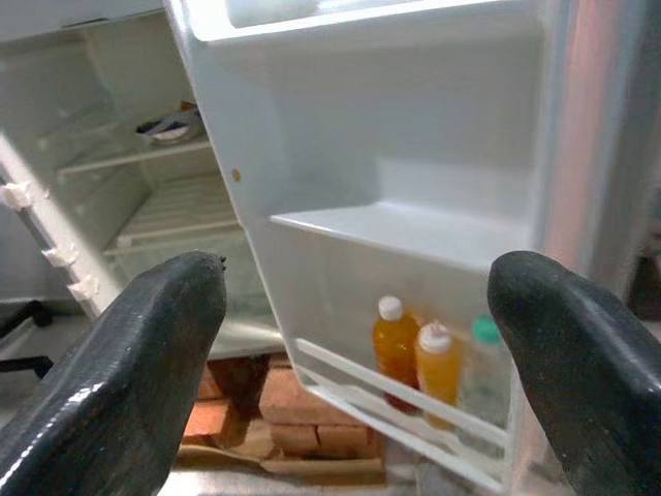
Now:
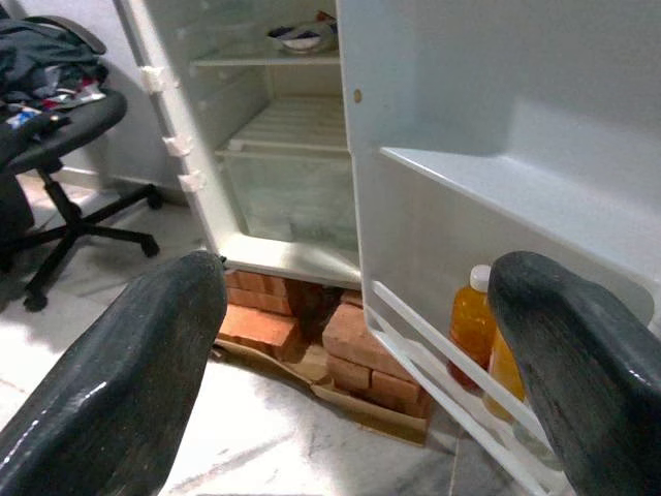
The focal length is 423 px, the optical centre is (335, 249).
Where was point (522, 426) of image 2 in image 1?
[464, 430]
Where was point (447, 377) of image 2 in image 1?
[388, 409]
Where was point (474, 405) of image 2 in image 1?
[419, 426]
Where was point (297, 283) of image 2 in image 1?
[222, 362]
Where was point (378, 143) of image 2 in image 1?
[266, 212]
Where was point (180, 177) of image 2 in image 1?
[70, 286]
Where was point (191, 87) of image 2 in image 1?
[63, 194]
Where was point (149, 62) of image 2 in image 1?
[11, 180]
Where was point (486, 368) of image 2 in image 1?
[418, 387]
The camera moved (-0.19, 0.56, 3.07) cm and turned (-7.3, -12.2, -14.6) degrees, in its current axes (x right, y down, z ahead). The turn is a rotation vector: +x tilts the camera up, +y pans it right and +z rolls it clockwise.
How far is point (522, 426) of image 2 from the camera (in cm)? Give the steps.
Match in image 1: (464, 430)
Lens distortion: small
With the camera's turn undone = (464, 430) rotated by (7.3, 12.2, 14.6) degrees = (514, 419)
Disparity in x = 514 - 522 = -8 px, too small to triangulate
Depth by eye ≈ 49.1 cm
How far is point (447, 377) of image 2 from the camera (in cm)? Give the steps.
Match in image 1: (388, 409)
Lens distortion: small
With the camera's turn undone = (388, 409) rotated by (7.3, 12.2, 14.6) degrees = (442, 375)
Disparity in x = 442 - 447 = -5 px, too small to triangulate
Depth by eye ≈ 57.7 cm
